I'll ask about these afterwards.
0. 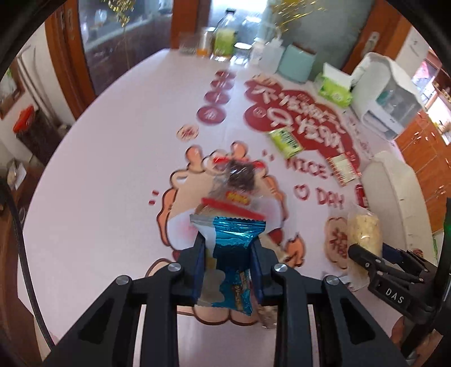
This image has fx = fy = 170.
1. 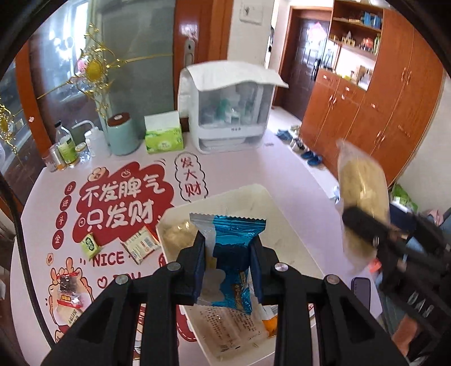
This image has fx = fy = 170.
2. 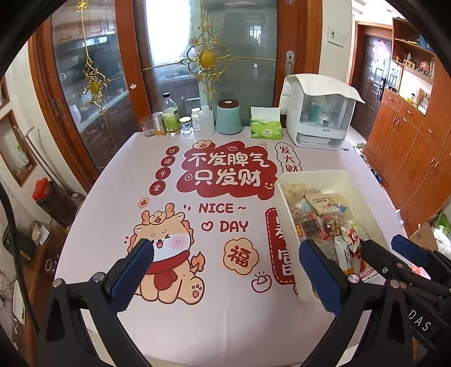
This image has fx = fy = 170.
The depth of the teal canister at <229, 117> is 65.6 cm.
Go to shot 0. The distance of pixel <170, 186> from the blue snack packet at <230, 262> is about 15.8 cm.
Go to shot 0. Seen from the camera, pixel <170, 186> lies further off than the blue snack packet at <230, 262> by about 12.8 cm.
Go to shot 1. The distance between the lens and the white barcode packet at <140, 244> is 33.8 cm.
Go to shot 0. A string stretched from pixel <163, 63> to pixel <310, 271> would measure 63.4 cm.
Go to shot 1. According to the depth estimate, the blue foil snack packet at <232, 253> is 10.5 cm from the camera.
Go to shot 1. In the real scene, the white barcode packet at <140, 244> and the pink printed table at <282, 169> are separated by 48.5 cm, point to point.
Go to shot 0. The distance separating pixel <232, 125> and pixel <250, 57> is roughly 37.7 cm.
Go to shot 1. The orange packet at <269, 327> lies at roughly 23.7 cm from the camera.
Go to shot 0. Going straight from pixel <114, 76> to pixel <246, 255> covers 154.3 cm.
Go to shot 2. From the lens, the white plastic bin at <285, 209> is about 36.2 cm away.
